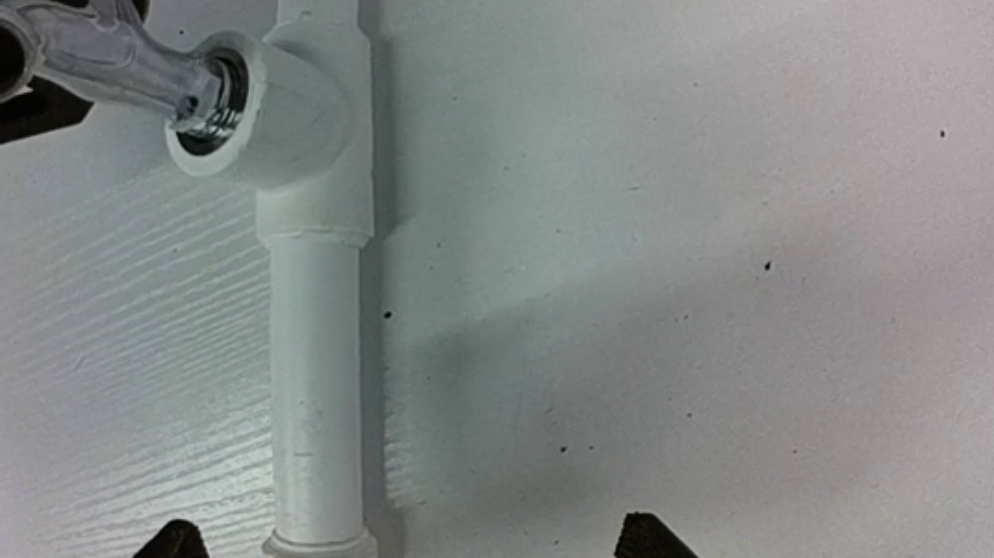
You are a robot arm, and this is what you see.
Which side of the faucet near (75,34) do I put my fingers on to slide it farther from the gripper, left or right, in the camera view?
right

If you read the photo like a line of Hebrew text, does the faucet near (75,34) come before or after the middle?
after

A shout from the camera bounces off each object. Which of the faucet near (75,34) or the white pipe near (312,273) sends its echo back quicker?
the faucet

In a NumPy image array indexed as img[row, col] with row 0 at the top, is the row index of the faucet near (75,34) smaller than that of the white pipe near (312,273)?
yes

